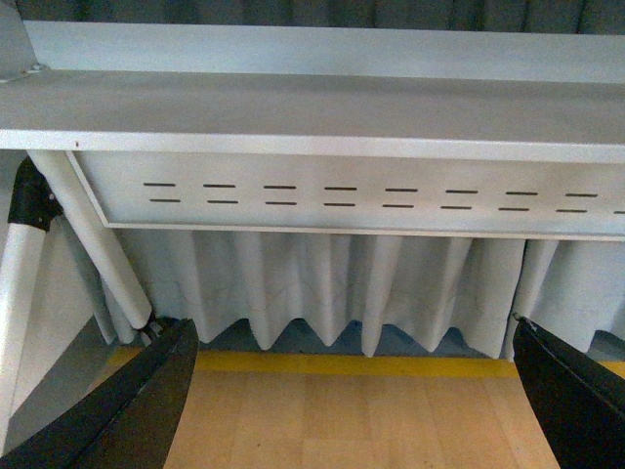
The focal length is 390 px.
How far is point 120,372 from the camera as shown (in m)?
0.077

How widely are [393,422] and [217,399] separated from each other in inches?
12.94

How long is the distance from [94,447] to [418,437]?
28.97 inches

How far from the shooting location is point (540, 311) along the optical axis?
0.775 m

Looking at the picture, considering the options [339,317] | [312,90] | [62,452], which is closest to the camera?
[62,452]

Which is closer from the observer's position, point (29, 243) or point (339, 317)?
point (29, 243)

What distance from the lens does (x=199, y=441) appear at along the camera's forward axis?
675 millimetres

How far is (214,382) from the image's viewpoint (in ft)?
2.467

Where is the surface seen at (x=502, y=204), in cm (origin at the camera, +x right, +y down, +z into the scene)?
(26.0, -4.8, 52.9)

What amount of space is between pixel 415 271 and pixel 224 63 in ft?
1.681

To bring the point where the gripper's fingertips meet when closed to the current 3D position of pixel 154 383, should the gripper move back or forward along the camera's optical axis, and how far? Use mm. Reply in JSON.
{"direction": "back", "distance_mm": 24}

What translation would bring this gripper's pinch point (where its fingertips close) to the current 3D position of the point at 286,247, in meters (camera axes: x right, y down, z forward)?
(-0.058, -0.007, 0.650)

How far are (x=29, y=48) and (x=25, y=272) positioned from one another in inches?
11.96

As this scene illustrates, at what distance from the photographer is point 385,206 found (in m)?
0.547

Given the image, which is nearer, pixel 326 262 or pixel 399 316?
pixel 326 262

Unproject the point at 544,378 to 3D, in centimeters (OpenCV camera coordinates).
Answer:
(5.1, 3.1, 8.5)

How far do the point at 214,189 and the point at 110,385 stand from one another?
0.473 m

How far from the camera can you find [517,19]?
0.530 meters

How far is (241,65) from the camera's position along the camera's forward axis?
0.543m

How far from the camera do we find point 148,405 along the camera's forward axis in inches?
3.00

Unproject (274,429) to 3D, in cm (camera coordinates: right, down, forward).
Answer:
(-6.7, 33.9, 69.5)

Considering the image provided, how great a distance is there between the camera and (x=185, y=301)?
0.778m

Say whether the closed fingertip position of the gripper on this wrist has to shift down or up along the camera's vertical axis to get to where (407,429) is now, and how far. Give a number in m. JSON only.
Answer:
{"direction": "down", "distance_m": 0.320}

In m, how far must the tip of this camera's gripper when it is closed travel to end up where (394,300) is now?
0.741

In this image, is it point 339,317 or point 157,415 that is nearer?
point 157,415

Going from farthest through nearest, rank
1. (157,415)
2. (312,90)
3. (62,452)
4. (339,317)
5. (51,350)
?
(339,317) > (51,350) > (312,90) > (157,415) > (62,452)
